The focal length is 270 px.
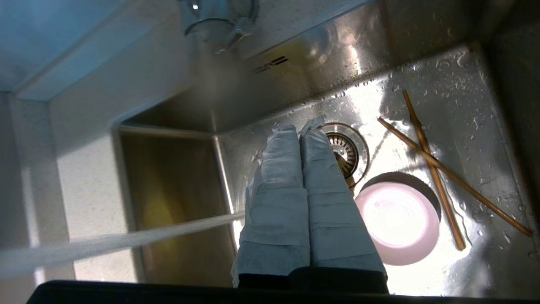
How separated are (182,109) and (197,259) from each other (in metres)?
0.257

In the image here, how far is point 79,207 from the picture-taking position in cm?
44.4

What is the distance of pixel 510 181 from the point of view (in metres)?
0.348

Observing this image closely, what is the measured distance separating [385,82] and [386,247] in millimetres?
255

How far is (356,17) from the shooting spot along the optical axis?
0.264 m

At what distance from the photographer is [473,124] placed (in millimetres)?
367

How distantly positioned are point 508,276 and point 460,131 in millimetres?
197

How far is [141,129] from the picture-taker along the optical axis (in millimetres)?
434

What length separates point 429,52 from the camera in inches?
14.79

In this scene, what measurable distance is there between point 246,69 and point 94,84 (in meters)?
0.259

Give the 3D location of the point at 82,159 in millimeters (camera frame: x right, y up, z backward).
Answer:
(-304, -11, -436)

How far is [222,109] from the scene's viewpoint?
43.1 centimetres

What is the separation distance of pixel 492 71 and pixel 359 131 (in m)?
0.183

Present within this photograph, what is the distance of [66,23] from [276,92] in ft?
0.904

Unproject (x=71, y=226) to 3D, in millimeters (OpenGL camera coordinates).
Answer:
(-337, -124, -455)

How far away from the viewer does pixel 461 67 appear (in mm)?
371

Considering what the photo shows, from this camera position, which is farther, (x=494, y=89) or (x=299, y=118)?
(x=299, y=118)

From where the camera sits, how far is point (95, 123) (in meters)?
0.418

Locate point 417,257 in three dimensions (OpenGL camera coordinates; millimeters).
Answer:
(210, -151, -389)
